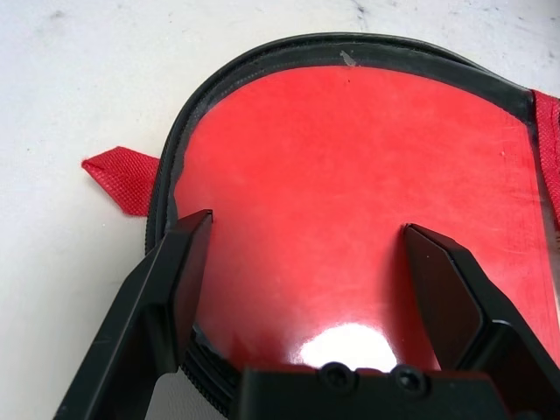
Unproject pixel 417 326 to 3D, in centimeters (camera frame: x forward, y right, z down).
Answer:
(11.8, 4.7, 3.9)

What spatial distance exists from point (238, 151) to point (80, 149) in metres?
0.081

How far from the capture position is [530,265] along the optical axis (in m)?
0.137

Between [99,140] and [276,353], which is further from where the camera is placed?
[99,140]

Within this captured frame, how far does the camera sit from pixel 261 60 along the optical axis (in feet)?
0.515

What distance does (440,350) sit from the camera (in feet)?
0.318

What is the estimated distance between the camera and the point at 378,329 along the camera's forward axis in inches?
4.60

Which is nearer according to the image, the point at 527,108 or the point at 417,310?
the point at 417,310

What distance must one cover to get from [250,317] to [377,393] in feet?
0.212

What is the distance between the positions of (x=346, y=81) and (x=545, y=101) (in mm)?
98

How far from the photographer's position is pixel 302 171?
0.455ft

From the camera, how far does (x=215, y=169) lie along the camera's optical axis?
0.137 meters

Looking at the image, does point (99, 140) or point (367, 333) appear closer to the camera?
point (367, 333)

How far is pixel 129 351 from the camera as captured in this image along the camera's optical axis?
0.069m

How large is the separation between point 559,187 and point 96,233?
202 mm

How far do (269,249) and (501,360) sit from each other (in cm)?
7.5

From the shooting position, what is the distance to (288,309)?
0.118 m

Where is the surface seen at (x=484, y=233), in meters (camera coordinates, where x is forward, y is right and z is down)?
(0.135, 0.080, 0.008)

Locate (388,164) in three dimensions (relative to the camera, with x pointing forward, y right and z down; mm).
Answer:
(142, 44, -20)

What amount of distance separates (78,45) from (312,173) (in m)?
0.152

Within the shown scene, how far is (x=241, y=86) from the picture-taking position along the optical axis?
0.503 ft
